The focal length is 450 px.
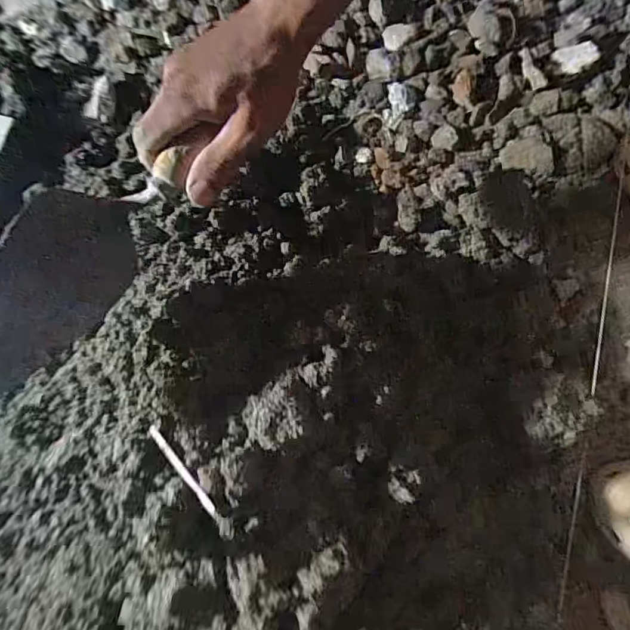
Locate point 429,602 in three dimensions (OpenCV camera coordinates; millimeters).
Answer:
(97, 243, 381)

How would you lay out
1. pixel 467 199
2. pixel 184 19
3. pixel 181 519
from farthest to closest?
pixel 184 19 > pixel 467 199 > pixel 181 519

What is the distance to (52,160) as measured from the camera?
0.469 meters

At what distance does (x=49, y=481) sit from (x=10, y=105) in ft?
1.276

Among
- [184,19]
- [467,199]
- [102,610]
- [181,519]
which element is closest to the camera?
[181,519]

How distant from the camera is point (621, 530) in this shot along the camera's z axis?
0.397 meters

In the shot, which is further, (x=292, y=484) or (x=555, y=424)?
(x=555, y=424)

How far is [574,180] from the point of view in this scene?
491 mm

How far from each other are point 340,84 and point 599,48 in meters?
0.300

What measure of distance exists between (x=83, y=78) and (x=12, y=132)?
0.403ft

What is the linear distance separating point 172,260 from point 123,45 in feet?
1.060

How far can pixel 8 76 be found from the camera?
1.617ft

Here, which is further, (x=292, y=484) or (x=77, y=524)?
(x=77, y=524)

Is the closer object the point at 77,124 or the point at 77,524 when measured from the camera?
the point at 77,524

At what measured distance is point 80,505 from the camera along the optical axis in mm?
386

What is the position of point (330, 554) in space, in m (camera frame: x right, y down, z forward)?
(0.011, 0.161, 0.302)

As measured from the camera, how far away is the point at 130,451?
0.325 m

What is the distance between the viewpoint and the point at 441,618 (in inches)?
14.78

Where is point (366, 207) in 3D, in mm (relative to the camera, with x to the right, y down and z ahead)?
(56, -117, 487)

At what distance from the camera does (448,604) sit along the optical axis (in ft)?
1.250

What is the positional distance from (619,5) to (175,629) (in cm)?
80.3

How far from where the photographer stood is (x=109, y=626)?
0.368m

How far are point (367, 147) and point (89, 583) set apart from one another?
0.504 m
